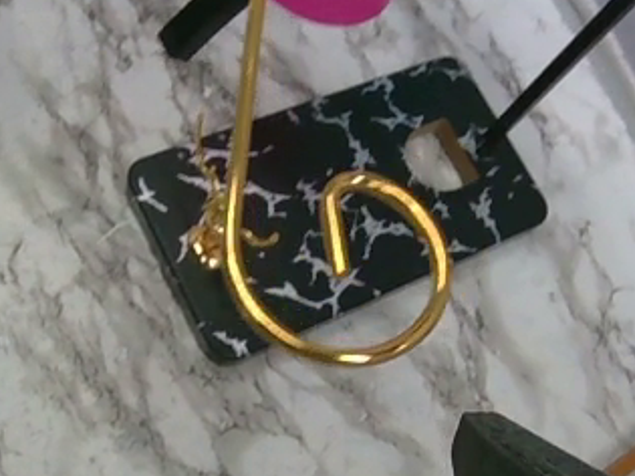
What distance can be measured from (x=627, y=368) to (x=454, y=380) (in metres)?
0.133

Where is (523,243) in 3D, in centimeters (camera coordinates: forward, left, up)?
(57.4, -14.4, -0.5)

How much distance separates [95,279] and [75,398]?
74mm

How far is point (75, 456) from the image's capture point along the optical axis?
42.9 centimetres

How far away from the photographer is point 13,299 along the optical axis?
0.453m

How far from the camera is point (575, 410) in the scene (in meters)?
0.533

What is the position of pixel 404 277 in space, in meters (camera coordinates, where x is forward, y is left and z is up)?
(0.514, -0.055, -0.026)

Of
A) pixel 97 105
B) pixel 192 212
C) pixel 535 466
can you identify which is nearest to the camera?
pixel 535 466

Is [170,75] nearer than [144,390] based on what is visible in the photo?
No

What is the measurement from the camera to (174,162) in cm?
49.7

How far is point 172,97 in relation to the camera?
0.538 m

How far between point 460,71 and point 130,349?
0.309m

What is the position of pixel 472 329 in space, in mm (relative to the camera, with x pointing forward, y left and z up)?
(535, -103, -62)

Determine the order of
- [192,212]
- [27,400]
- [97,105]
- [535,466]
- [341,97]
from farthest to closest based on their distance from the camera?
[341,97], [97,105], [192,212], [27,400], [535,466]

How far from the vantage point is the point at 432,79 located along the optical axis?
58.2 cm

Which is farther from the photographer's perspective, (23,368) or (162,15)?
(162,15)

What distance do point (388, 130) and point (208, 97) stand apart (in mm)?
123

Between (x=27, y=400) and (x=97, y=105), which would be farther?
(x=97, y=105)

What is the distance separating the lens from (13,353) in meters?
0.441

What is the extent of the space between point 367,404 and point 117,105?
0.826 feet

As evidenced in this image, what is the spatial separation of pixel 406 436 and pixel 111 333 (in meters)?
0.192

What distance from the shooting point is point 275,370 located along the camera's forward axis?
1.585 feet

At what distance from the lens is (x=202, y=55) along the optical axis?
55.8 centimetres
